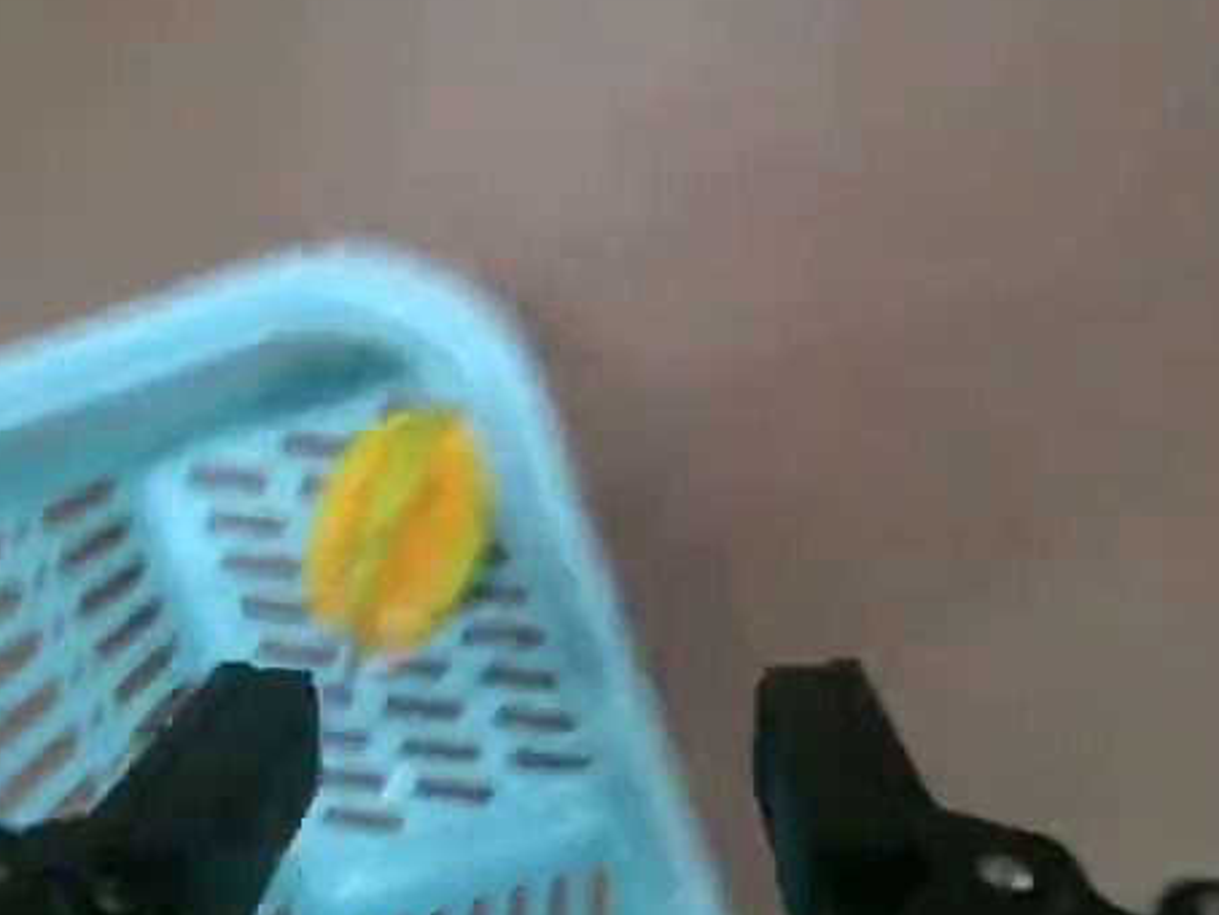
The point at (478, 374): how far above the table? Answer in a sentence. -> Its height is 18.2 cm.
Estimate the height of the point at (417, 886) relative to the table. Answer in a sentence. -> Its height is 1.8 cm.
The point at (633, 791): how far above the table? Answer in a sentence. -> Its height is 18.1 cm.
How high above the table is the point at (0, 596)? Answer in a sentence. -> Its height is 10.9 cm.
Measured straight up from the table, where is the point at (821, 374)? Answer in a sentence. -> Its height is 0.0 cm.
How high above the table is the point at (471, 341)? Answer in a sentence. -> It's 18.1 cm up.
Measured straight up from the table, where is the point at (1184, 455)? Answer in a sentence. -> It's 0.0 cm up.
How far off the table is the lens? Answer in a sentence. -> It's 45.8 cm up.
